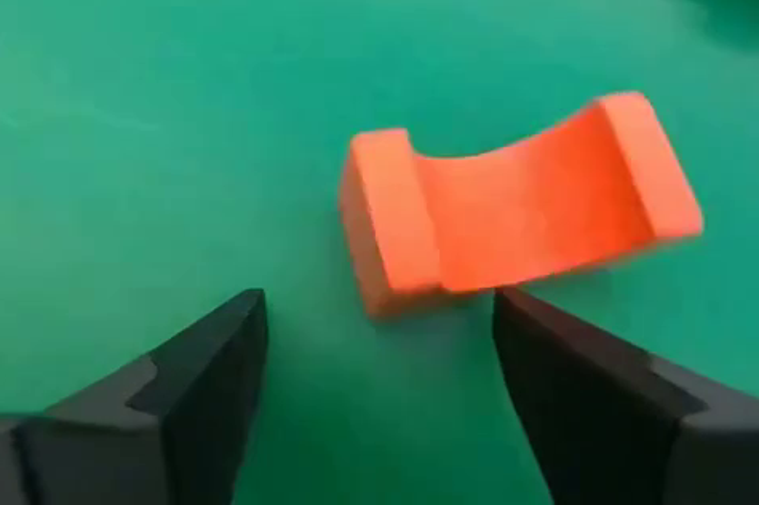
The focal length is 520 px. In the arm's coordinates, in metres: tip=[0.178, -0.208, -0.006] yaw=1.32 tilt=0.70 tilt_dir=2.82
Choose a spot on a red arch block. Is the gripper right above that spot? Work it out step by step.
Red arch block: pixel (515, 205)
Going straight down, the gripper lands at: (375, 308)
Offset right in the picture ~ 0.029 m
Offset up in the picture ~ 0.020 m
Picture right, in the arm's axes = (cos(yaw), sin(yaw)) = (cos(1.32), sin(1.32)) = (0.248, 0.969)
Picture up, in the arm's axes = (-sin(yaw), cos(yaw)) = (-0.969, 0.248)
Move = offset right * picture right + offset up * picture up = 0.029 * (0.248, 0.969) + 0.020 * (-0.969, 0.248) = (-0.012, 0.033) m
Target = tip + move = (0.178, -0.208) + (-0.012, 0.033) = (0.166, -0.175) m
Length of the move = sqrt((-0.012)**2 + 0.033**2) = 0.035 m
Lined up (within 0.02 m)? 0.035 >= 0.02, so no
